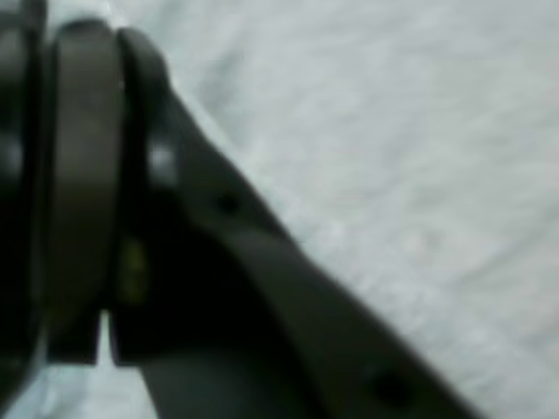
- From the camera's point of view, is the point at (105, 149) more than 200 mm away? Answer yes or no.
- no
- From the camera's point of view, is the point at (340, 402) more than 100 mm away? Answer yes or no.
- no
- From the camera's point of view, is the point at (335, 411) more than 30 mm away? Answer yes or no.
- yes
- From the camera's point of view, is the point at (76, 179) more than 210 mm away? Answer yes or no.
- no
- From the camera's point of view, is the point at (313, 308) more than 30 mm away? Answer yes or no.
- yes
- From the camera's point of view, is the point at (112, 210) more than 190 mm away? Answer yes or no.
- no
